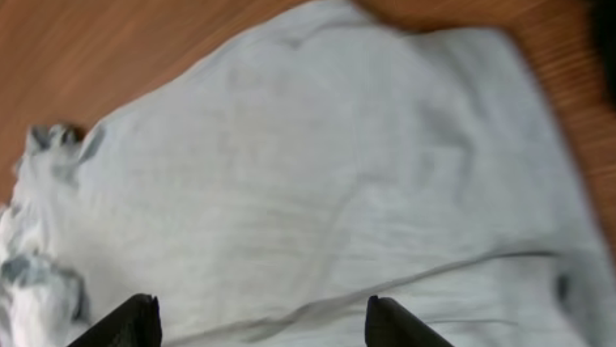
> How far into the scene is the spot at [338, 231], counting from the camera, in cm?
About 27.6 centimetres
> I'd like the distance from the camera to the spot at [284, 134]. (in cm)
About 28.9 centimetres
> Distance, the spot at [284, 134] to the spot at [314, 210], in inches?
About 2.2 inches
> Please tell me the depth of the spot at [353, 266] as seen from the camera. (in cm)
About 27.2 centimetres
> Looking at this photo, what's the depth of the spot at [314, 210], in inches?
About 11.1 inches
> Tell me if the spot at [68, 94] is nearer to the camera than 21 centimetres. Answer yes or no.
No
